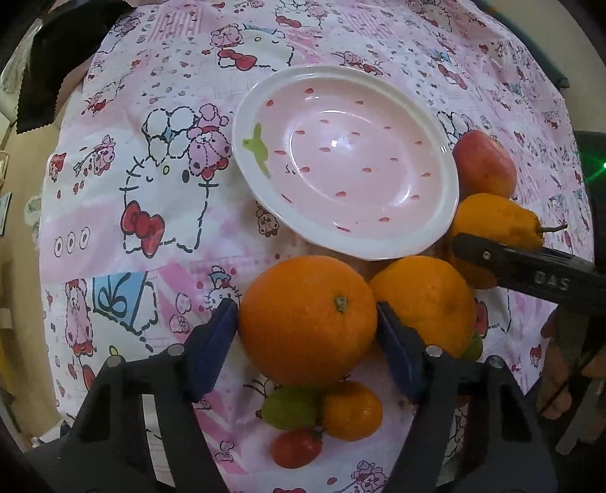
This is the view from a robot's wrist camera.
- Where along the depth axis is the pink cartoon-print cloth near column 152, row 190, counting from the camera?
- 14.7 cm
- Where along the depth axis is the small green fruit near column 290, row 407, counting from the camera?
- 11.2 cm
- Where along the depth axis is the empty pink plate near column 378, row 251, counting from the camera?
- 14.4 cm
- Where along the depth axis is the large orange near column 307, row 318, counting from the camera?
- 8.6 cm
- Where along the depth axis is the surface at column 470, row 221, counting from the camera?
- 14.7 cm
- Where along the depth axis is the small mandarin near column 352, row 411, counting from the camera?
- 10.6 cm
